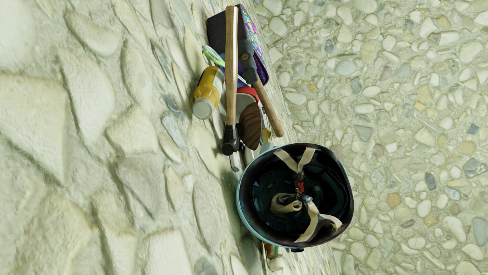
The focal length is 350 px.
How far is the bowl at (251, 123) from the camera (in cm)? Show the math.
Opposite edges: (252, 102), (252, 150)
True span parallel to the image plane ≈ 11.7 cm
Apparent span = 150 - 102 = 48 px
Distance = focal length * true span / apparent span = 350 * 11.7 / 48 = 85.3 cm
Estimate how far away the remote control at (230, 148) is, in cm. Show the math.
Opposite edges: (234, 124), (234, 172)
True span parallel to the image plane ≈ 11.5 cm
Apparent span = 172 - 124 = 48 px
Distance = focal length * true span / apparent span = 350 * 11.5 / 48 = 83.9 cm
